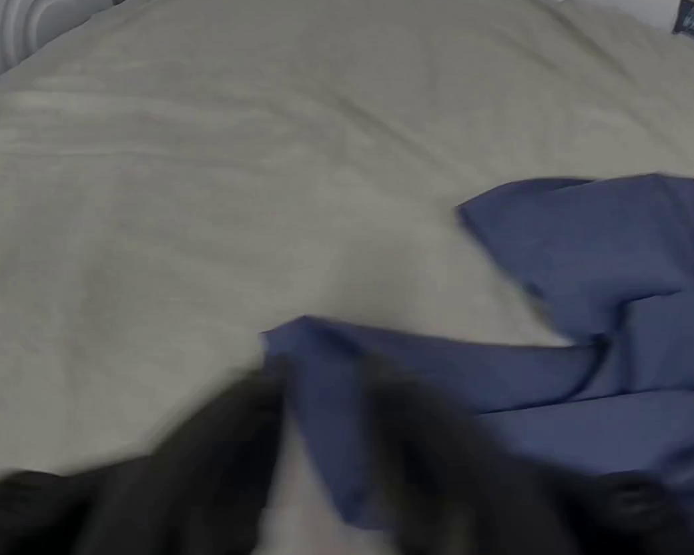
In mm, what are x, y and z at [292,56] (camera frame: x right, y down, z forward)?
(-68, -280, 424)

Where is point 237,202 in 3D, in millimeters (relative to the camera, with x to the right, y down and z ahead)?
(-84, -56, 279)

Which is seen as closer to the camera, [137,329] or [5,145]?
[137,329]

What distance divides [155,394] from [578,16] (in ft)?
3.08

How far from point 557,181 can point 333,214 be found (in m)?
0.18

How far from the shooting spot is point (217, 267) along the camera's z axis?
0.25 metres

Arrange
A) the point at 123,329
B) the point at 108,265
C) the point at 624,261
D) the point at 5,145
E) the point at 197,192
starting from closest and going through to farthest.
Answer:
the point at 624,261 → the point at 123,329 → the point at 108,265 → the point at 197,192 → the point at 5,145

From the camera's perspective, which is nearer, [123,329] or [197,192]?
[123,329]

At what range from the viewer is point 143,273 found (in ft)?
0.80

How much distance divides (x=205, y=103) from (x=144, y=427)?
1.066ft

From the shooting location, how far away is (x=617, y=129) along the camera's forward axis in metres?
0.34

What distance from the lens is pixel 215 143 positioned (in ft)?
1.04

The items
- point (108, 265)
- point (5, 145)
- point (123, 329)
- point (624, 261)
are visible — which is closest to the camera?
point (624, 261)

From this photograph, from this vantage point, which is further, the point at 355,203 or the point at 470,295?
the point at 355,203

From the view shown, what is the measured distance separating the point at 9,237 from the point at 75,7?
3.149 ft

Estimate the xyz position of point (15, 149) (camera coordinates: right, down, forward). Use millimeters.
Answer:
(-407, -132, 328)

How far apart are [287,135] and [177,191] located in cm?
11.3

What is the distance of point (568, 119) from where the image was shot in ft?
1.13

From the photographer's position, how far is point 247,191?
0.29 m

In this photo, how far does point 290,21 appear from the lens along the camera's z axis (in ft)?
1.68

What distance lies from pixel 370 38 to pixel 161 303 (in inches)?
17.87

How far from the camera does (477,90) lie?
375 millimetres

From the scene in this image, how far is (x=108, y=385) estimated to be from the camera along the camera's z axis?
200 millimetres
